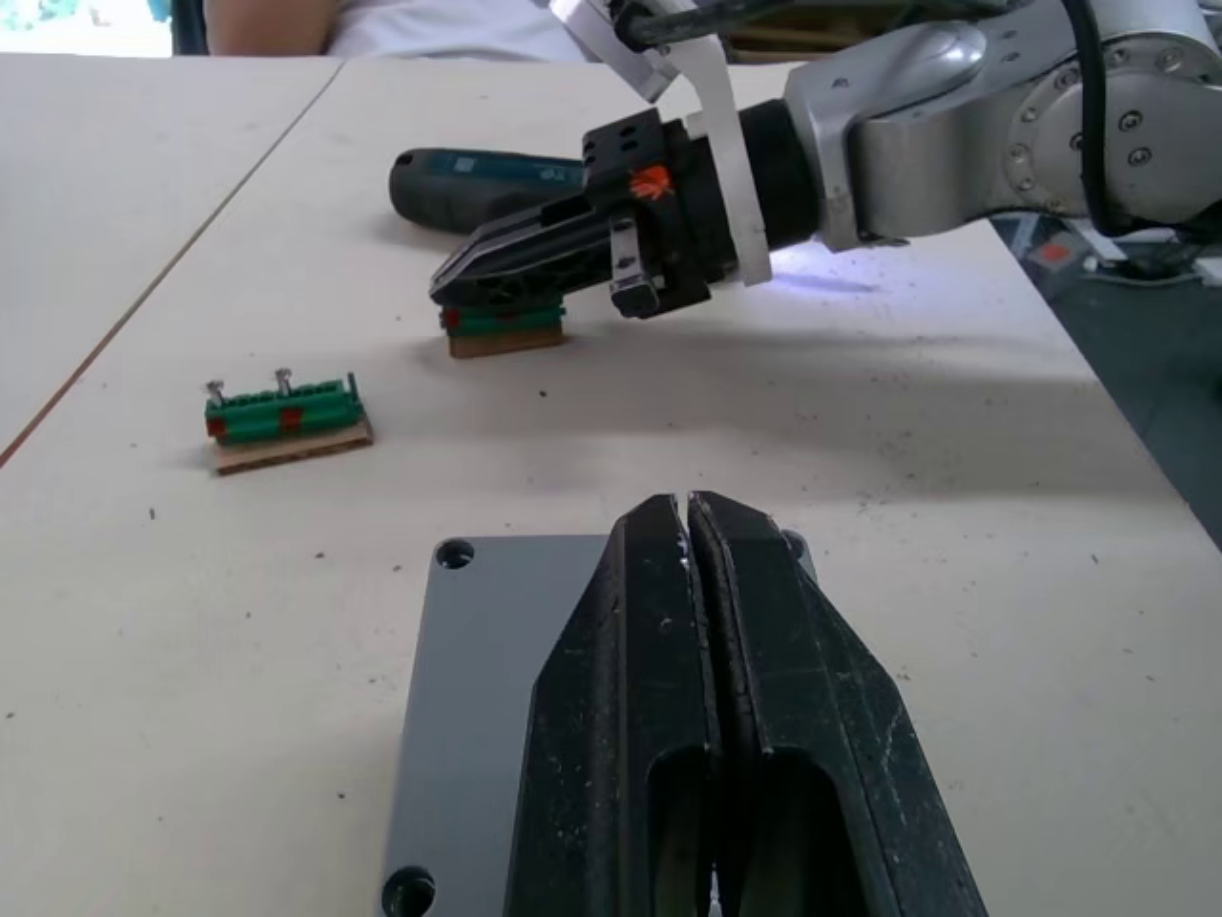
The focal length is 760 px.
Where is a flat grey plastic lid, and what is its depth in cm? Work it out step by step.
Location: (468, 717)
Edge pixels: (428, 875), (522, 536)
Size in the image = √((522 - 428)² + (875 - 536)²) = 352 px
True size ≈ 6.3 cm
Distance = focal length × true size / size in the image = 760 × 6.3 / 352 = 13.6 cm
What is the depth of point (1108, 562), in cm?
22.3
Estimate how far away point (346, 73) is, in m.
0.53
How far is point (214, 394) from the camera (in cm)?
23.4
